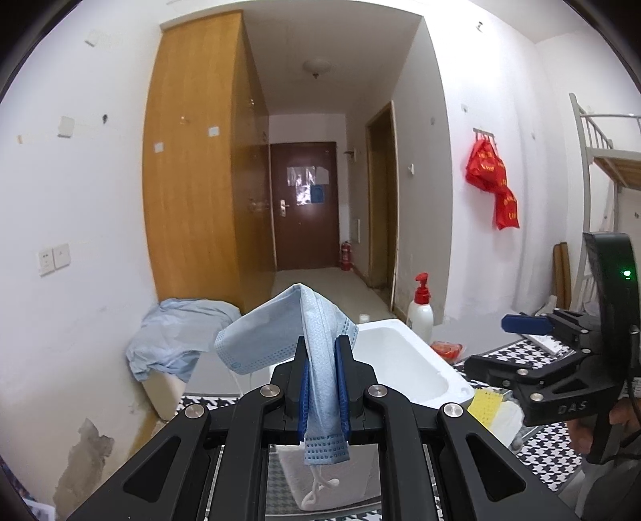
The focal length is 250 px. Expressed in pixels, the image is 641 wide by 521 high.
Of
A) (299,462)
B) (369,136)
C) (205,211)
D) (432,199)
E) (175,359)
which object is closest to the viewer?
(299,462)

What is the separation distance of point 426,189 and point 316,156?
2502mm

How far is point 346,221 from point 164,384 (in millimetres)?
3506

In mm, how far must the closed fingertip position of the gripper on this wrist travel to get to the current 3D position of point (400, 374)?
204

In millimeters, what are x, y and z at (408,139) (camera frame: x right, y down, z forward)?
(693, -1126, 1681)

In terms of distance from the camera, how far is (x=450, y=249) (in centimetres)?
137.8

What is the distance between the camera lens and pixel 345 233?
3970 millimetres

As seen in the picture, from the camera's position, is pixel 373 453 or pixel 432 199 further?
pixel 432 199

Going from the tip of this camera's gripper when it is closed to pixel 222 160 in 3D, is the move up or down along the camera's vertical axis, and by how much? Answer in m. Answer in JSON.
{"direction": "up", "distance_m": 0.687}

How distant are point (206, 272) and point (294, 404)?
144.9cm

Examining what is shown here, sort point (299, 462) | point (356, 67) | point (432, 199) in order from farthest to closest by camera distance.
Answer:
1. point (356, 67)
2. point (432, 199)
3. point (299, 462)

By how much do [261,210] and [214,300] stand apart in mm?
1433

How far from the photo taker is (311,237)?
392.2cm

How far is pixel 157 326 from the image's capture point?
43.60 inches

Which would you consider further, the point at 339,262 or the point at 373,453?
the point at 339,262

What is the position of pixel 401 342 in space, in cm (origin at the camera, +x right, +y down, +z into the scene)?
(9.8, 7.9, 29.0)

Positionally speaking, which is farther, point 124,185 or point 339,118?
point 339,118

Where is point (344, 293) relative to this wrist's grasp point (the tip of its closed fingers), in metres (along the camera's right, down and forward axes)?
(0.264, 0.143, 2.814)

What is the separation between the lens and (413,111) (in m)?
1.49

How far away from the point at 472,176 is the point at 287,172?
2.98 metres

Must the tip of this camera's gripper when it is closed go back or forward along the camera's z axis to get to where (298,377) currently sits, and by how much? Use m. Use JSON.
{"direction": "back", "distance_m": 0.048}

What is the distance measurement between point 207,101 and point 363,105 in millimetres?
2225

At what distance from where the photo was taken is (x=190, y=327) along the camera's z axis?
1.12m

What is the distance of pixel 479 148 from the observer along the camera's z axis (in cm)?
114.1

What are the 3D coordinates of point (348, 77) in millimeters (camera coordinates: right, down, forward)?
(295, -2281, 2088)

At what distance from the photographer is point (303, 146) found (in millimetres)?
3472

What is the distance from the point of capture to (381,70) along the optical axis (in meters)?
1.80
